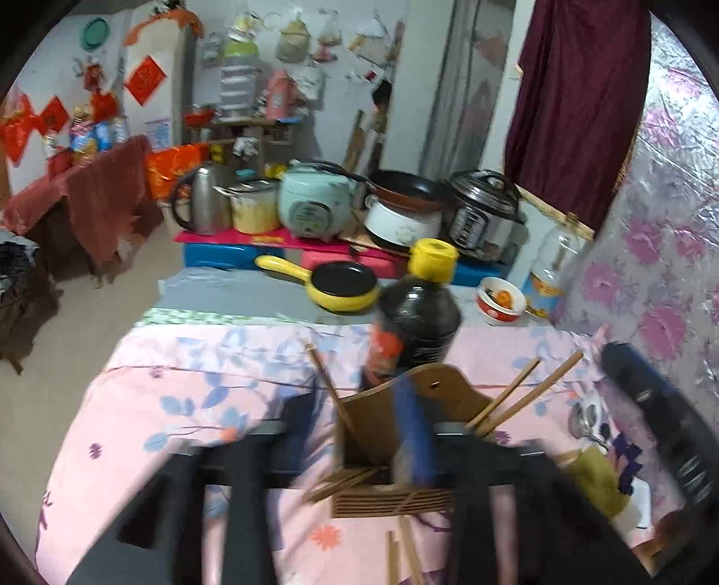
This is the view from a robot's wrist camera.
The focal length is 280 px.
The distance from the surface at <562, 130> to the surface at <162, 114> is 91.3 in.
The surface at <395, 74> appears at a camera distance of 55.7 in.
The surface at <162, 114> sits 48.8 in from the camera.
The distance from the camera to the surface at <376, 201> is 29.4 in.
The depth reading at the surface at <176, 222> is 27.9 in.
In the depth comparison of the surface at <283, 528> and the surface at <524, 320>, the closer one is the surface at <283, 528>.
